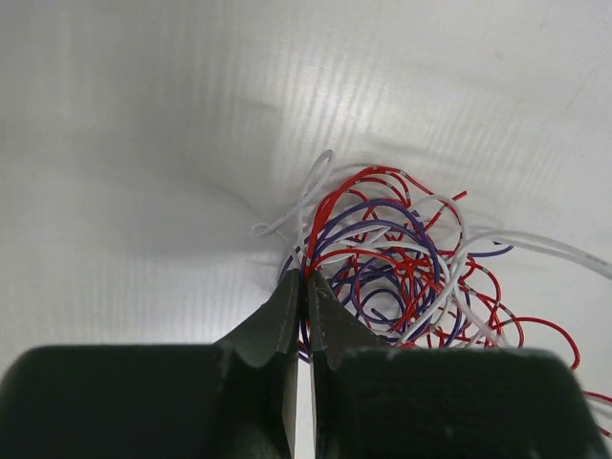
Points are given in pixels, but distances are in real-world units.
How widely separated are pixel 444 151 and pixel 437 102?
21 millimetres

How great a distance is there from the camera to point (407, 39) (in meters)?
0.138

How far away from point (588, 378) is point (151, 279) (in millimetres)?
303

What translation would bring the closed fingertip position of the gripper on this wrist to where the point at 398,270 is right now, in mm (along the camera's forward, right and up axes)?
(21, 42, 1)

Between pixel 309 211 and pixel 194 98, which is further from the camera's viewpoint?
pixel 309 211

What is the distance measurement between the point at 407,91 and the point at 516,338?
0.557 feet

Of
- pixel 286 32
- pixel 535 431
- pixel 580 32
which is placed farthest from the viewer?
pixel 580 32

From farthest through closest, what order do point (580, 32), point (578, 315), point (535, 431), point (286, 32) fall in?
1. point (578, 315)
2. point (580, 32)
3. point (286, 32)
4. point (535, 431)

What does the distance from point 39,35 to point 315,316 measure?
11.8 cm

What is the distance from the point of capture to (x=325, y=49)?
5.23 inches

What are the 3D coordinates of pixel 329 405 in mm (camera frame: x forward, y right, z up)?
(51, 3, -23)

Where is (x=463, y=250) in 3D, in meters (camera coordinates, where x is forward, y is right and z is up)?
(0.175, 0.073, -0.007)

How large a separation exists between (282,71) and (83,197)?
86 millimetres

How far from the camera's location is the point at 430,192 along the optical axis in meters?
0.166

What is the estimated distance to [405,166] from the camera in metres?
0.160

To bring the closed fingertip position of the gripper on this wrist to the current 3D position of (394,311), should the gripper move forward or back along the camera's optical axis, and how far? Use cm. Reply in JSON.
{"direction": "forward", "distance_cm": 4.0}

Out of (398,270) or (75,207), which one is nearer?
(75,207)

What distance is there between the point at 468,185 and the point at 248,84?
0.350 ft

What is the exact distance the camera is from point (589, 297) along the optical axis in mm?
228

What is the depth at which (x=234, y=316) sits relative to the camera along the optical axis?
175 mm

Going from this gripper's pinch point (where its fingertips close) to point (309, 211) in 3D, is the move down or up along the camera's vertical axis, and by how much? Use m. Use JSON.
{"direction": "up", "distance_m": 0.027}

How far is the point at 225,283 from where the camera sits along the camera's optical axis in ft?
0.546

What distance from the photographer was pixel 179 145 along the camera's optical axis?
0.136 m

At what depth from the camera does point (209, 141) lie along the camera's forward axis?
13.8 cm

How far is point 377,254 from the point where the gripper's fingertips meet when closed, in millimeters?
32

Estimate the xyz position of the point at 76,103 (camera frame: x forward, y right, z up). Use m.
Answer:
(0.123, -0.077, 0.044)

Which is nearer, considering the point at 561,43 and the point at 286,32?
the point at 286,32
